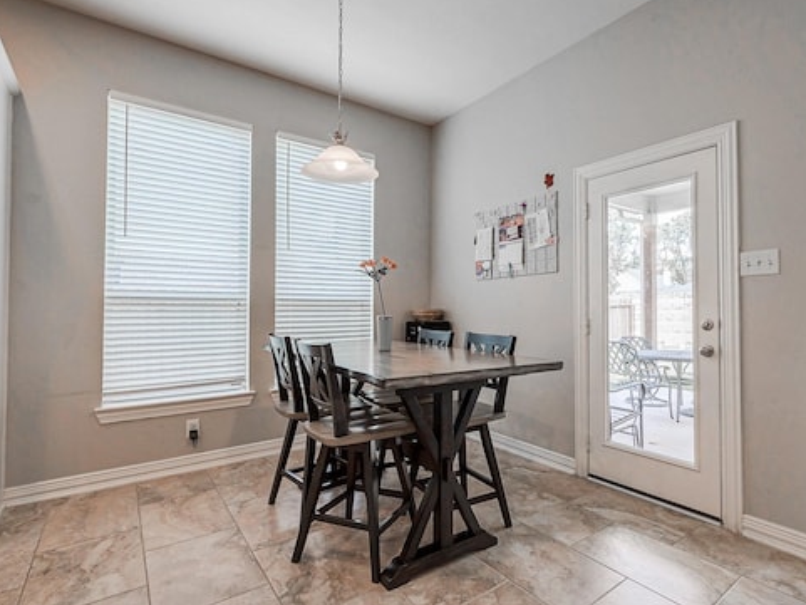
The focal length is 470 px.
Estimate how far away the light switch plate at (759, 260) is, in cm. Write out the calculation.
Edges: (739, 262), (780, 262)
Physical size: about 20.1 cm
Size in pixels = 780 - 739 = 41 px
Depth = focal length * physical size / size in pixels = 470 * 20.1 / 41 = 230.4 cm
